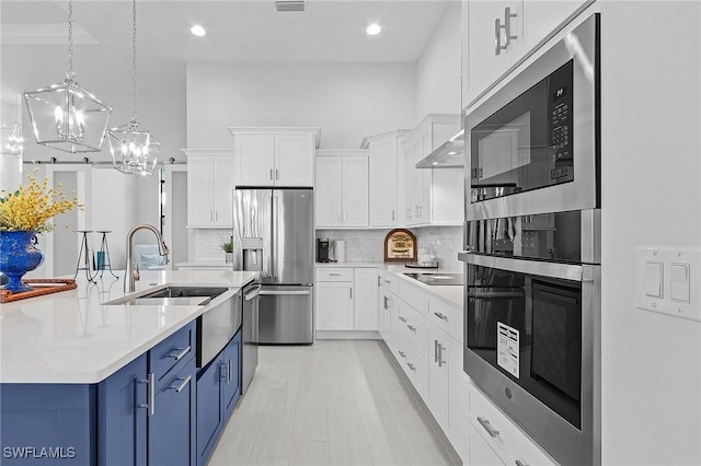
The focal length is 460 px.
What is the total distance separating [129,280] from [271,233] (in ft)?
8.68

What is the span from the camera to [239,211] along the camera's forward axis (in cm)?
515

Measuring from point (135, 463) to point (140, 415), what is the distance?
14 cm

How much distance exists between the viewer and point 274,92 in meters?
6.03

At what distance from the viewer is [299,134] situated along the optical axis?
5305mm

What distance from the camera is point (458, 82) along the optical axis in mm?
4234

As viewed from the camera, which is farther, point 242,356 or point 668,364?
point 242,356

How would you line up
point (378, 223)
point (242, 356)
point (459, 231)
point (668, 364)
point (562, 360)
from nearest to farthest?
point (668, 364), point (562, 360), point (242, 356), point (459, 231), point (378, 223)

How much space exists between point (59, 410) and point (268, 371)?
10.3 ft

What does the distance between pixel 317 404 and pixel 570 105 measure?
2.91m

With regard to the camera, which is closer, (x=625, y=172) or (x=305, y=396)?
(x=625, y=172)

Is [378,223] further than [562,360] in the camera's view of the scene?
Yes

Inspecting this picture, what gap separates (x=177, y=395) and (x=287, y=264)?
329 centimetres

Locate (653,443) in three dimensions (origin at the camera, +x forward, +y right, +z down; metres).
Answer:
(0.79, 0.51, 0.36)

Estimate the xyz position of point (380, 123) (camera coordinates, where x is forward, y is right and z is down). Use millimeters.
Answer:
(6082, 394, -1440)

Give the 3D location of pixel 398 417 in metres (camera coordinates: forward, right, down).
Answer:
(3.15, 0.32, 1.25)

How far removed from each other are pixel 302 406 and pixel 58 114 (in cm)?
238

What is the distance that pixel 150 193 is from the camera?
712 cm

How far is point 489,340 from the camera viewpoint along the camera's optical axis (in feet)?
4.83

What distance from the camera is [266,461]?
2520 mm

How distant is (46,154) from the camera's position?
278 inches

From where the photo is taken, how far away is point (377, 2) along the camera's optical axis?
14.6 ft

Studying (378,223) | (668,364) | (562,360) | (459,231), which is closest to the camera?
(668,364)
